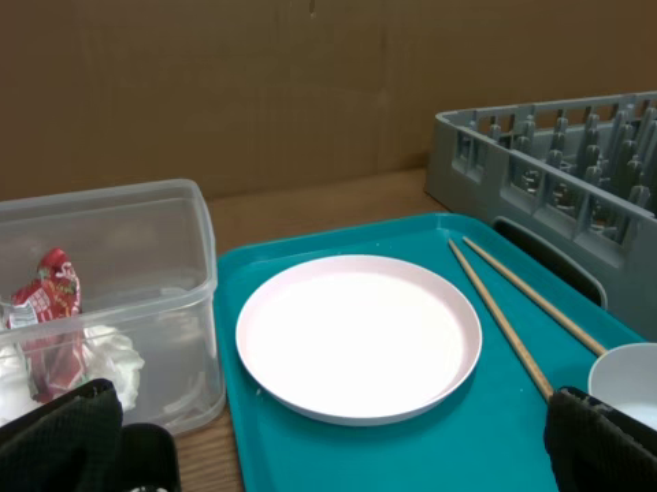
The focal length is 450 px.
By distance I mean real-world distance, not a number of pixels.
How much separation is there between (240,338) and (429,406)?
145mm

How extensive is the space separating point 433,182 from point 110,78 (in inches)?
16.26

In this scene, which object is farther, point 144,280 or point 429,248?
point 429,248

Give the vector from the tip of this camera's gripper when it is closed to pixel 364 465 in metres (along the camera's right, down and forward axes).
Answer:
(0.021, 0.098, 0.170)

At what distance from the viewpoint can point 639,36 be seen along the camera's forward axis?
2.319 ft

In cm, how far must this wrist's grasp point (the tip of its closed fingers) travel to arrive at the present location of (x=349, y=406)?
21.5

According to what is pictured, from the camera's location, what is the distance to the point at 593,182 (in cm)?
55.1

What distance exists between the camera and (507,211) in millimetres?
463

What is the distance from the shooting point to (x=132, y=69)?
1.669 feet

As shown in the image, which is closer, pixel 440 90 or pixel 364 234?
pixel 364 234

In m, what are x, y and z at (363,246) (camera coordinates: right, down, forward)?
(0.038, 0.001, 0.483)

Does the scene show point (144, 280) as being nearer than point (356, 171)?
Yes

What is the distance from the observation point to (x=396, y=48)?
59.3 cm

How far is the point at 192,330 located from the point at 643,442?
0.23 m

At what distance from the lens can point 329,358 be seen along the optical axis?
33.6 centimetres

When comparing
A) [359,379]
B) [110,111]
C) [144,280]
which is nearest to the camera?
[359,379]

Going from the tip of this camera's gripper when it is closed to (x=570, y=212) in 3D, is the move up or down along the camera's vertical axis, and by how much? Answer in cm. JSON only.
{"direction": "up", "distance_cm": 6.5}

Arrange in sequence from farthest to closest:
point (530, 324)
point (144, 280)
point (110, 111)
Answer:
point (110, 111)
point (144, 280)
point (530, 324)

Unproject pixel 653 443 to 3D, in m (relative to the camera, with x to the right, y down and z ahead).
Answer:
(0.050, 0.030, 0.067)

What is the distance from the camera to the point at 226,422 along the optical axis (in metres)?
0.29

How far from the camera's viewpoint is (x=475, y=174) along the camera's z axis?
0.51 meters

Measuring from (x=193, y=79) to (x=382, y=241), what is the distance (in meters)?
0.30

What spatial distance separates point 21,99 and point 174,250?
0.27 metres

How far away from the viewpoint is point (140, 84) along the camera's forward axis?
0.52 metres

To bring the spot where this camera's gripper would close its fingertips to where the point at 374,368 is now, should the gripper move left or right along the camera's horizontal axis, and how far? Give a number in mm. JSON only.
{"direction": "right", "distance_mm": 33}

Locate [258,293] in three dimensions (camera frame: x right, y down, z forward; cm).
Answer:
(-5.9, 4.0, 37.7)

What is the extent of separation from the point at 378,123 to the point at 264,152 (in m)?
0.17
